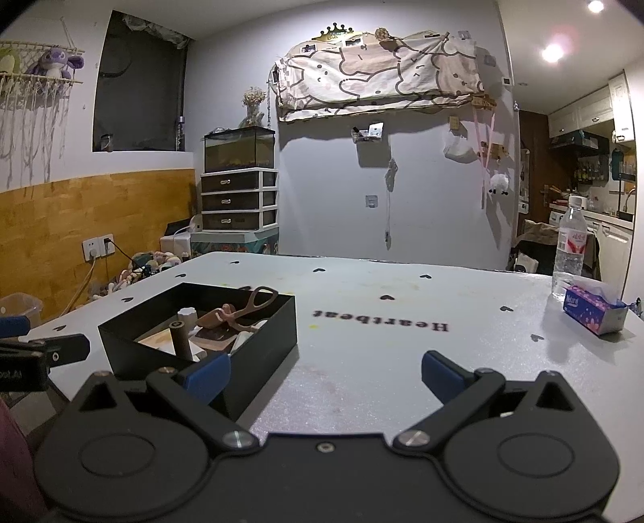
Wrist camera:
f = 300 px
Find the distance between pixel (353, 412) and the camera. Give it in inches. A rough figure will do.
Approximately 11 inches.

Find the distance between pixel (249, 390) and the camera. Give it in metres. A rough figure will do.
Approximately 0.28 metres.

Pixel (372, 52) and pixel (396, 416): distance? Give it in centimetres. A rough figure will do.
Approximately 140 centimetres.

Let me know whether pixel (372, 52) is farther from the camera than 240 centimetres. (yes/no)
No.

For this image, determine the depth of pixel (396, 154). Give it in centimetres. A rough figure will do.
Approximately 120 centimetres.

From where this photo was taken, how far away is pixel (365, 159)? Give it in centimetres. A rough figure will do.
Approximately 125 centimetres.

